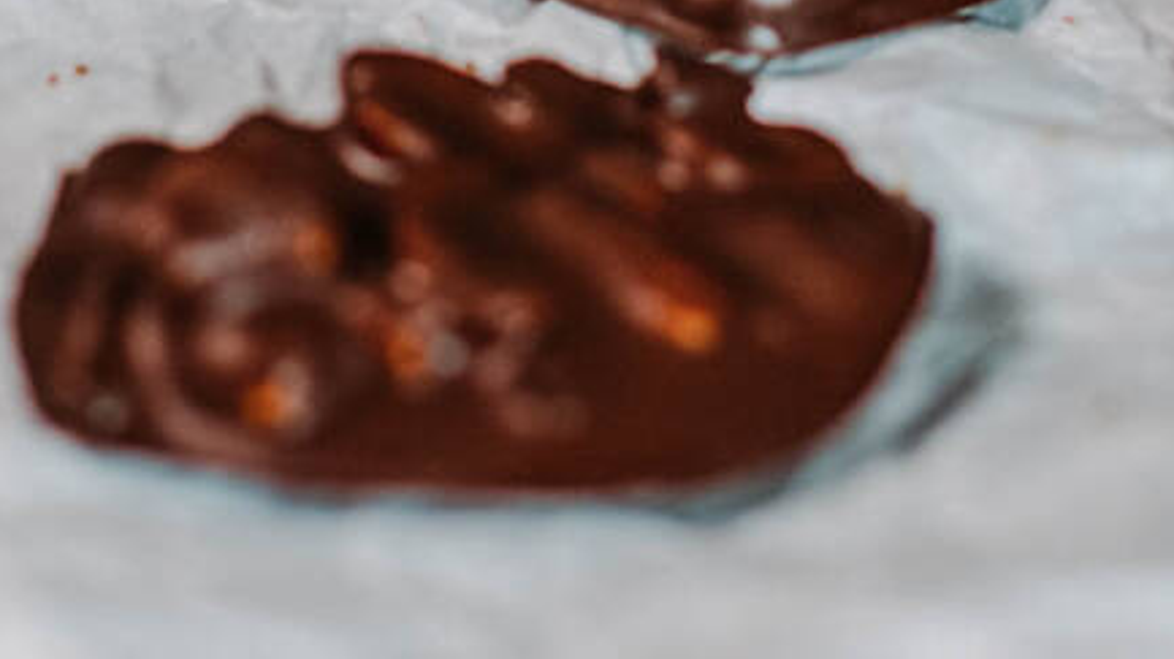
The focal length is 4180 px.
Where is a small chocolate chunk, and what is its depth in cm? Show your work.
Position in the image: (478, 288)
Endpoints: (14, 313), (925, 272)
Span in the image = sqrt((925 - 14)**2 + (313 - 272)**2) = 912 px
Actual span ~ 5.2 cm
Depth = focal length * actual span / span in the image = 4180 * 5.2 / 912 = 23.8 cm
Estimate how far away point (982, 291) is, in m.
0.253
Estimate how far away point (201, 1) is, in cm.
28.0
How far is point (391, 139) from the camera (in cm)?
24.6
